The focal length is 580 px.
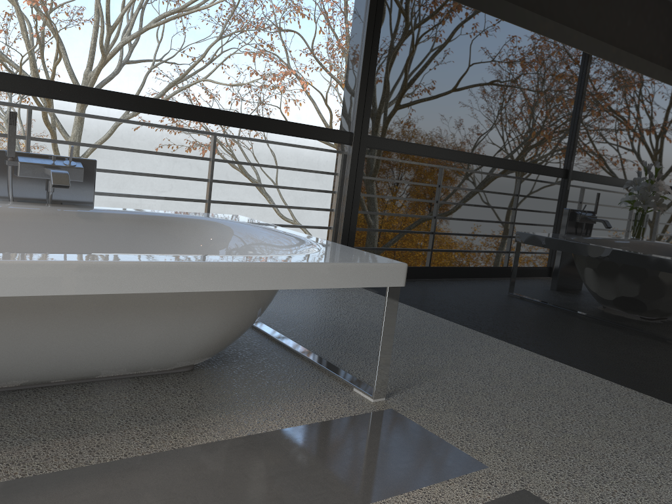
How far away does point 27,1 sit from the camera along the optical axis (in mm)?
10485

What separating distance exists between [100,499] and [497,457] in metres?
1.11

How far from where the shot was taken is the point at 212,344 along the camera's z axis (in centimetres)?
204

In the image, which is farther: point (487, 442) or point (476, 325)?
point (476, 325)

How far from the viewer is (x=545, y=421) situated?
2.08 m

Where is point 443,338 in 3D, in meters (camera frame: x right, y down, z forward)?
(0.56, 0.48, 3.03)

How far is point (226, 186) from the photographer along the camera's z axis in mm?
5393

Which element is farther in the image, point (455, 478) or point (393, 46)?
point (393, 46)

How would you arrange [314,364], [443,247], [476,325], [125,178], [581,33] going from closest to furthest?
[314,364], [581,33], [476,325], [443,247], [125,178]

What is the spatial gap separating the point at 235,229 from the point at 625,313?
5.90ft

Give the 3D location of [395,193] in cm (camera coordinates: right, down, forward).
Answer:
(39, -35, 386)

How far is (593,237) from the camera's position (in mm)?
2728

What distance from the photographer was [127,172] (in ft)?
21.2

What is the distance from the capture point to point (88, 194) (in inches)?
106

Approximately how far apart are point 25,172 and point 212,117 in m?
1.30

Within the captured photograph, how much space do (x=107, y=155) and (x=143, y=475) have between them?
3.76 metres

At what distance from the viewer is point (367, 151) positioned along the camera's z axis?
4108mm

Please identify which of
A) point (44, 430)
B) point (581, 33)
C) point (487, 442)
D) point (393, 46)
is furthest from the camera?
point (393, 46)

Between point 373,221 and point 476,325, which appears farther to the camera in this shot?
point 373,221

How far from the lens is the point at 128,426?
1.68 meters

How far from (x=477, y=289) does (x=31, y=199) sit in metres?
2.30

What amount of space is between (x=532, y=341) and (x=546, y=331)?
0.10m

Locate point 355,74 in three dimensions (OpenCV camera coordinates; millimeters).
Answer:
(282, -2501, 8478)
